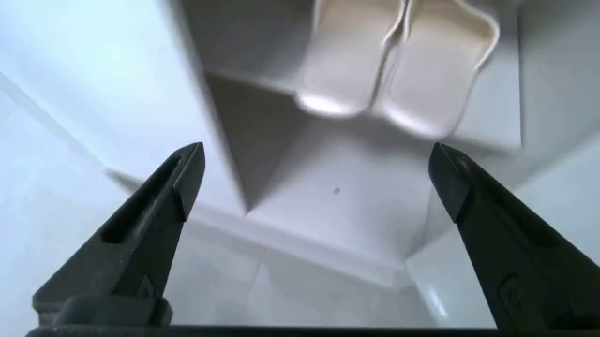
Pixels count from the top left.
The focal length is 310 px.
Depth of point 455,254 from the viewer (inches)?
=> Its depth is about 12.9 inches.
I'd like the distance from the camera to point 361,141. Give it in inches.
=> Looks like 21.9 inches.
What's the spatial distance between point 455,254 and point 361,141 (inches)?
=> Estimated: 10.7 inches.
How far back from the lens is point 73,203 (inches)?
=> Roughly 26.5 inches.
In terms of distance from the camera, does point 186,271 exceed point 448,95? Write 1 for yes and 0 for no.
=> 1
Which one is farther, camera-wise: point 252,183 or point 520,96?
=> Point 252,183 is further.
